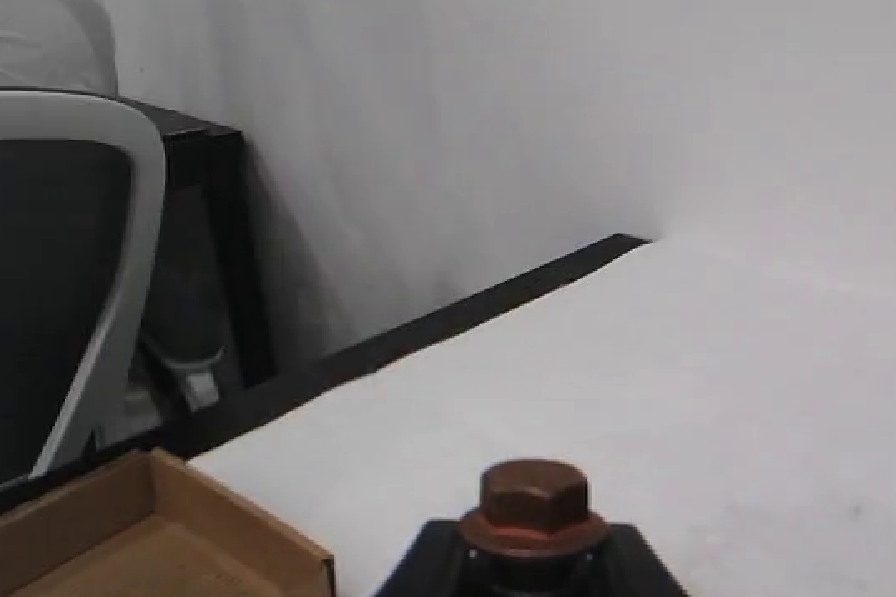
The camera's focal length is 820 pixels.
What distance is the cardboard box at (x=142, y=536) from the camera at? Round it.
18 in
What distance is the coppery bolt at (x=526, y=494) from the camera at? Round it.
4 in
